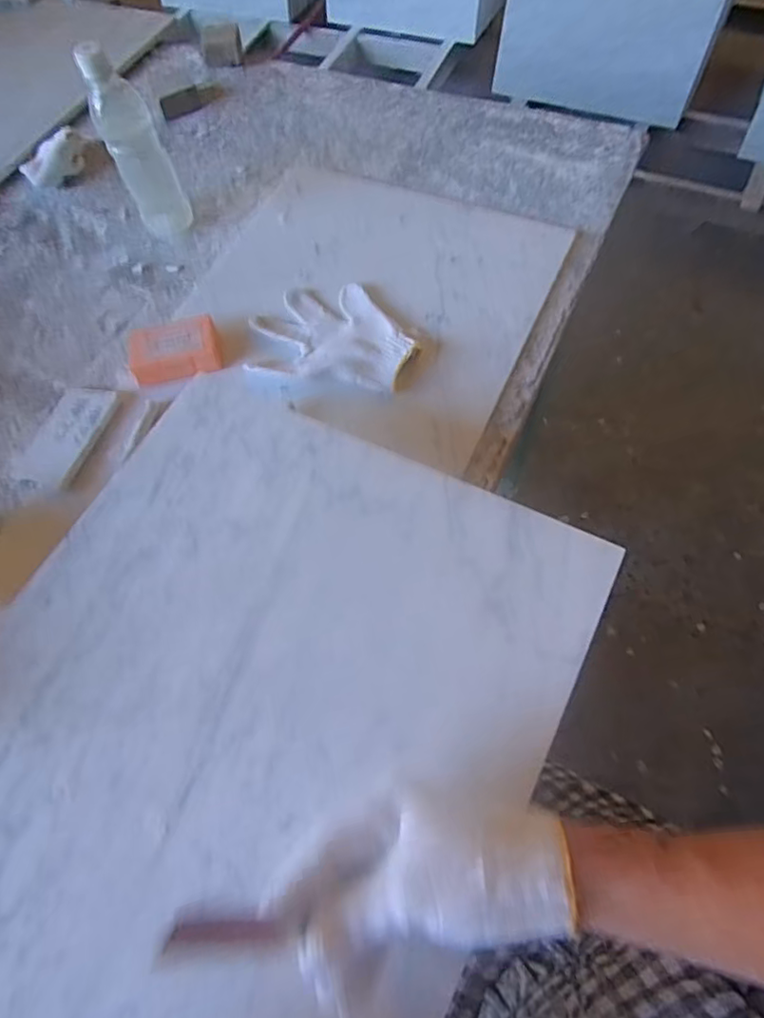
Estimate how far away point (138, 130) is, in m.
0.640
